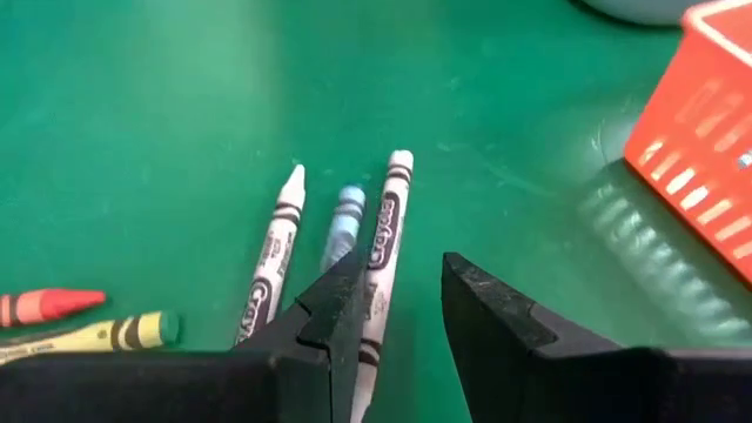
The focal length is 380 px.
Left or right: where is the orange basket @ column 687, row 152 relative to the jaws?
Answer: right
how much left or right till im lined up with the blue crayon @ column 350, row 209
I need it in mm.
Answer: left: 19 millimetres
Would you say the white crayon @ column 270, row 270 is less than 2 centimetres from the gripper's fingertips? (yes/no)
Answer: no
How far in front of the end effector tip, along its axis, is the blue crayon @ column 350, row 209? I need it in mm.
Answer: approx. 20 millimetres
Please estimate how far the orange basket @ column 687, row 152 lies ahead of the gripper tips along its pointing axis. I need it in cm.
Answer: approx. 3 centimetres
